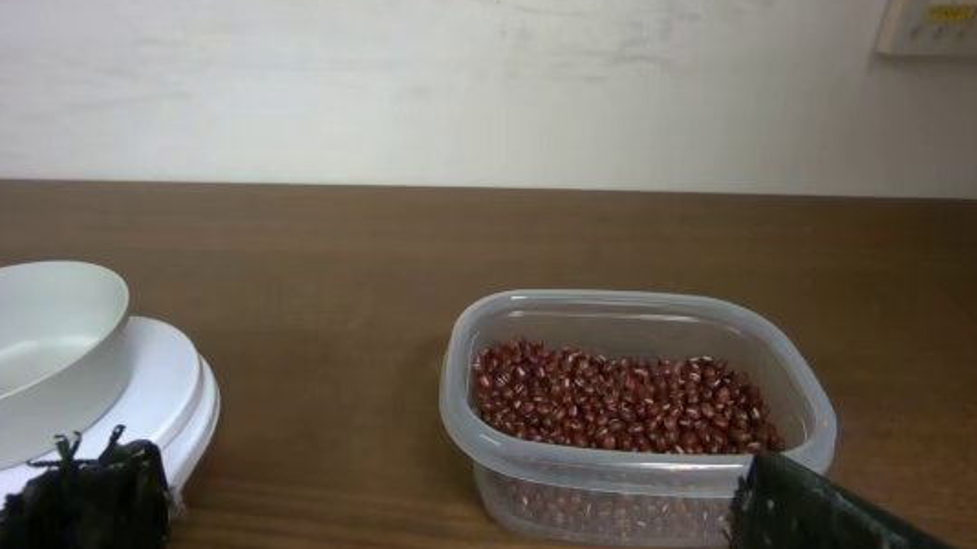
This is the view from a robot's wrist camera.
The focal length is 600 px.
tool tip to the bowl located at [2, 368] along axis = 18.7 cm
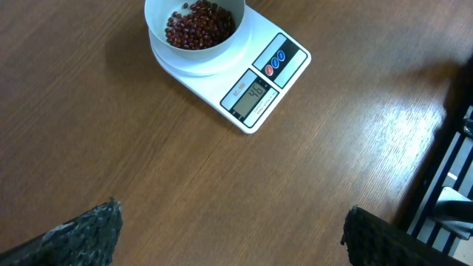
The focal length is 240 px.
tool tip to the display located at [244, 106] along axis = 24.0 cm
